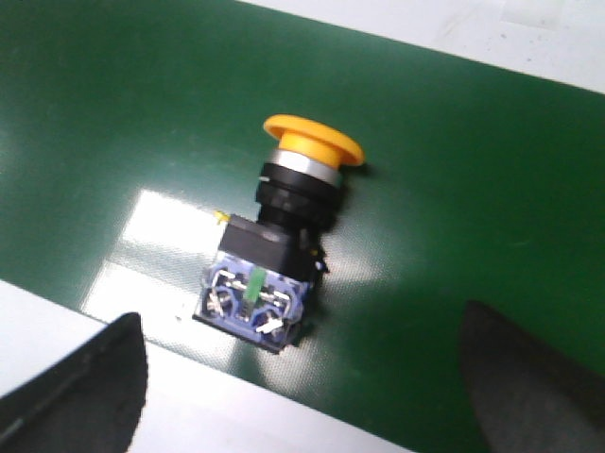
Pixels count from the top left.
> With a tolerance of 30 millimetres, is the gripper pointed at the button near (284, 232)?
Yes
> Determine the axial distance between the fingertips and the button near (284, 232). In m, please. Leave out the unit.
0.047
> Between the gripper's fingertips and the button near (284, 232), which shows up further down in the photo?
The gripper's fingertips
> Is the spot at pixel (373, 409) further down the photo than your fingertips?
Yes
